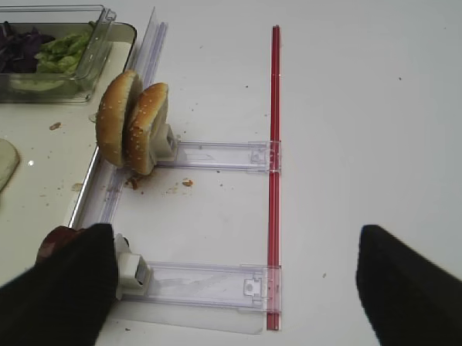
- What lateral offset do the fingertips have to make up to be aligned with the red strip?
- 3.9 cm right
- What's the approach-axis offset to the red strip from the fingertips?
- 24.5 cm
